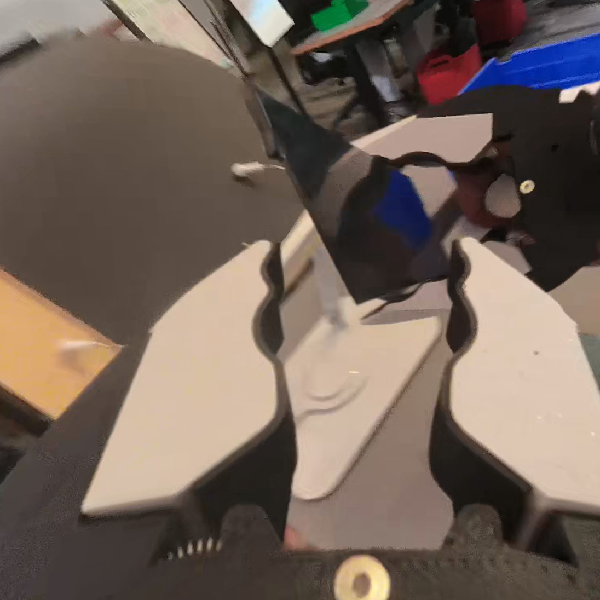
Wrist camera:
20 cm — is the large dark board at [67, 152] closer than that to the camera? No
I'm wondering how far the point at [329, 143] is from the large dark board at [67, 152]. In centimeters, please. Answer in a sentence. Measured point to point, the large dark board at [67, 152] and the point at [329, 143] are 31.7 cm apart.
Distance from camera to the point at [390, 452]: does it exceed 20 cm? Yes
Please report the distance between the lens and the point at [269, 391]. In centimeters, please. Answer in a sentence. The estimated depth of the point at [269, 391] from the camera is 8.0 cm.
